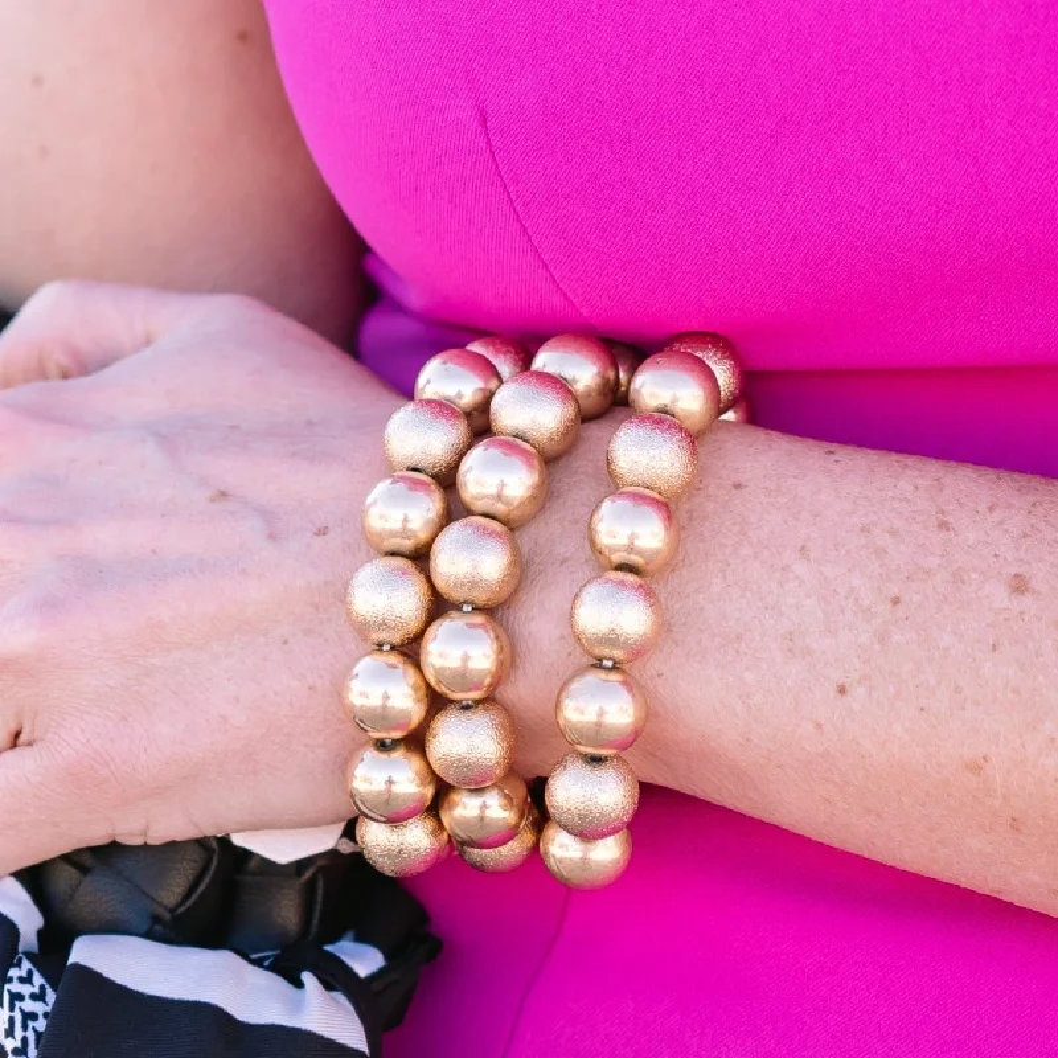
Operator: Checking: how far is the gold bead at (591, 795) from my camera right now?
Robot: Looks like 9.2 in.
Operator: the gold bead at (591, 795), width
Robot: Looks like 0.6 in.
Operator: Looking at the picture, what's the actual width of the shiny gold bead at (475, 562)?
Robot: That'd be about 0.5 in.
